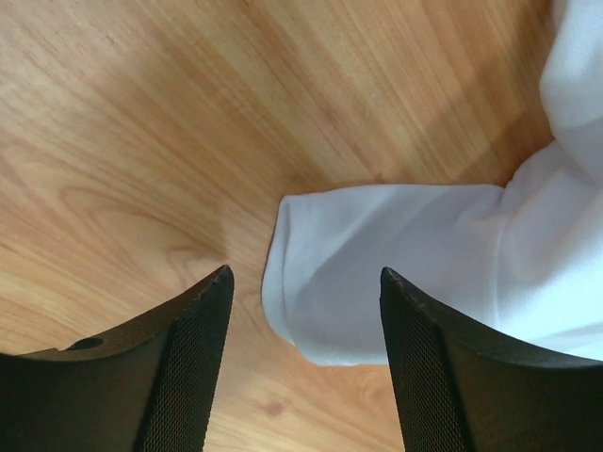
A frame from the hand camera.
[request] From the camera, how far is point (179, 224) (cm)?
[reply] 14.3cm
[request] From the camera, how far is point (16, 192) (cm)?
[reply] 11.8cm
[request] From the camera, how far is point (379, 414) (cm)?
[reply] 27.1cm
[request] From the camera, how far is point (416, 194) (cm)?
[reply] 17.2cm
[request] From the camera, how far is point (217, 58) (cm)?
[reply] 11.7cm
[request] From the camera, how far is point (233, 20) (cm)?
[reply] 11.3cm
